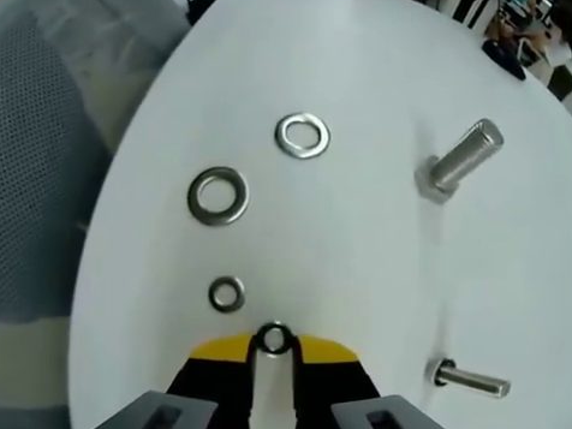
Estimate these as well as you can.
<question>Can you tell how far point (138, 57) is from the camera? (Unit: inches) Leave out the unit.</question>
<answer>6.8</answer>
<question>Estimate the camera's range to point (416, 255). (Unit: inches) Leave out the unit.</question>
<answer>5.4</answer>
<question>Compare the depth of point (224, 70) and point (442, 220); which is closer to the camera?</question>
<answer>point (442, 220)</answer>
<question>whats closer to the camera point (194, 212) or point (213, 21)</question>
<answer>point (194, 212)</answer>
